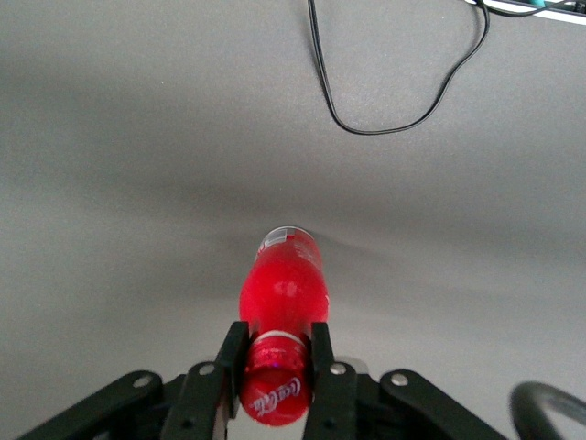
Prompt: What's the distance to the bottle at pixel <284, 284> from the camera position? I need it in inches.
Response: 6.7

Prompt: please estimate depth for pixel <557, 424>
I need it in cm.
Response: 34.4

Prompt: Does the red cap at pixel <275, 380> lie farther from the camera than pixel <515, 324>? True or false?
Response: False.

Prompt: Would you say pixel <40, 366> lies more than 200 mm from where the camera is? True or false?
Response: True.

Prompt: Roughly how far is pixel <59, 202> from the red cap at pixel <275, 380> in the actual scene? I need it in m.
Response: 0.261

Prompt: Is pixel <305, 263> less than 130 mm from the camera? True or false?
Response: False.

